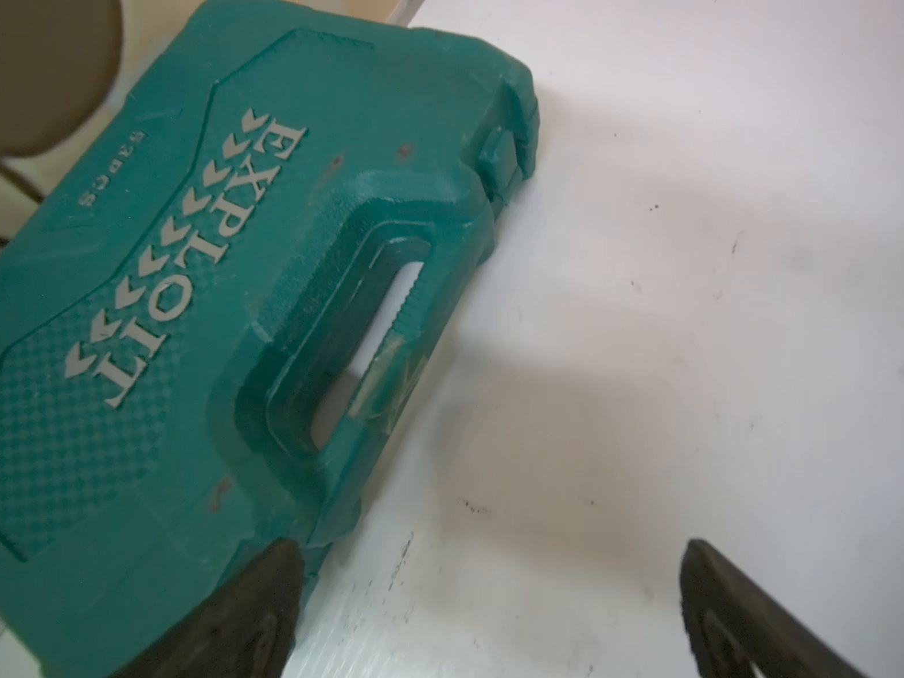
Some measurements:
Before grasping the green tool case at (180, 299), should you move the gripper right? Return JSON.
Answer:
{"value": false}
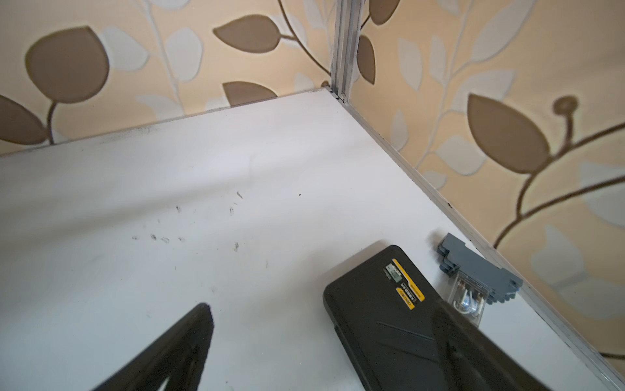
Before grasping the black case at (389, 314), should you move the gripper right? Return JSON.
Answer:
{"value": true}
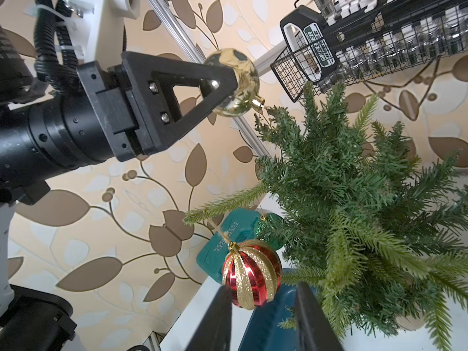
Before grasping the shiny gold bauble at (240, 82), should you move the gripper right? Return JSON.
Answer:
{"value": false}
